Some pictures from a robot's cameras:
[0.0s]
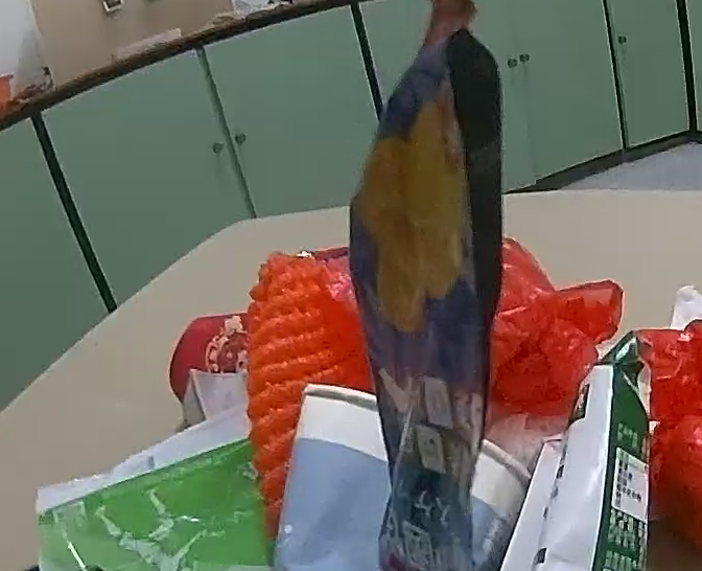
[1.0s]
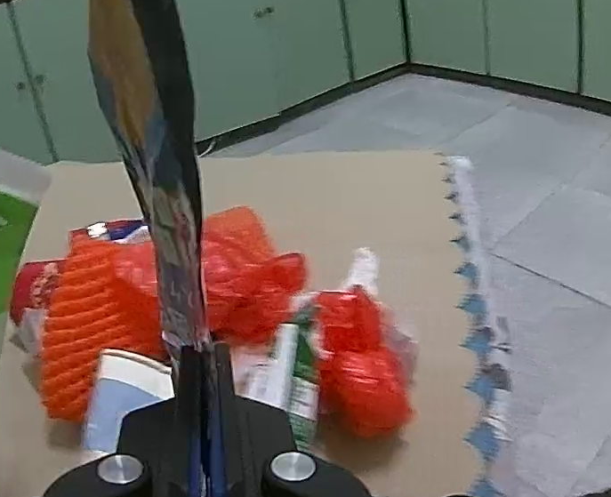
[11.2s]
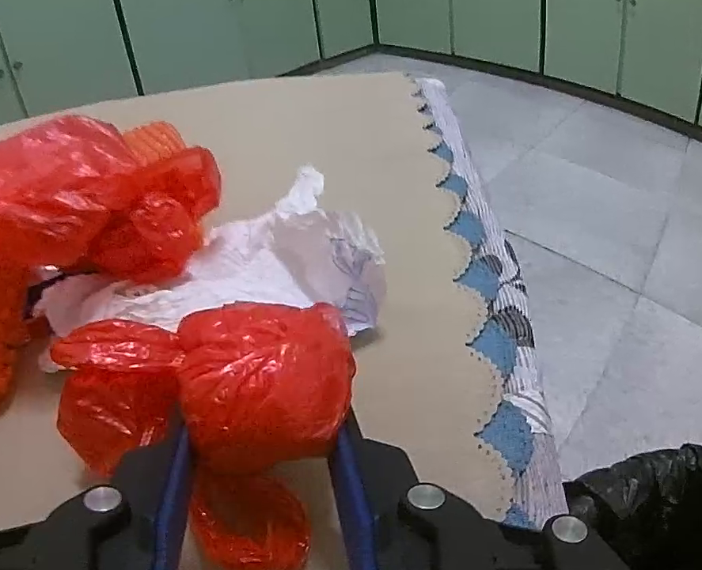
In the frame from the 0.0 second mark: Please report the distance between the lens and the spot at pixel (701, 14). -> 2.07 metres
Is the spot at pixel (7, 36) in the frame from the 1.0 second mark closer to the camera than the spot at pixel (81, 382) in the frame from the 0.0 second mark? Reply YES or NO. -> NO
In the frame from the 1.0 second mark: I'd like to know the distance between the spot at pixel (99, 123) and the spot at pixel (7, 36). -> 0.43 metres
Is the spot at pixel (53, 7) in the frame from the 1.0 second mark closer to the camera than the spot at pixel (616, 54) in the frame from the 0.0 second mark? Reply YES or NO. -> YES
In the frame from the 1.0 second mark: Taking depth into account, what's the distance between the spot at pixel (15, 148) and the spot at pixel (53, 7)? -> 0.47 metres
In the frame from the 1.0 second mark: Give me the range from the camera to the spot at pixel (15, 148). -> 1.53 metres
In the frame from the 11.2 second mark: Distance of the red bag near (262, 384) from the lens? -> 0.10 metres
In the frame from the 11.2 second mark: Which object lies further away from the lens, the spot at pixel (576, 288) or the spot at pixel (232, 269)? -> The spot at pixel (576, 288)
